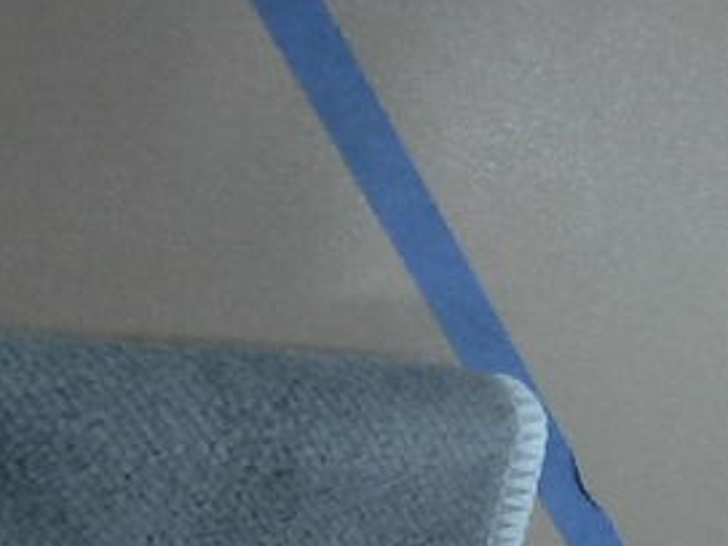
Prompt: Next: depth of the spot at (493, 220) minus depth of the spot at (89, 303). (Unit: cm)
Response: The gap is 3.4 cm.

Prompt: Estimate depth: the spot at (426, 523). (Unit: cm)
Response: Somewhere near 20.3 cm.

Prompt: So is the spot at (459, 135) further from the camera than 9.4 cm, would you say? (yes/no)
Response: yes

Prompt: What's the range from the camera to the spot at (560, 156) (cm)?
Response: I'd estimate 21.9 cm.

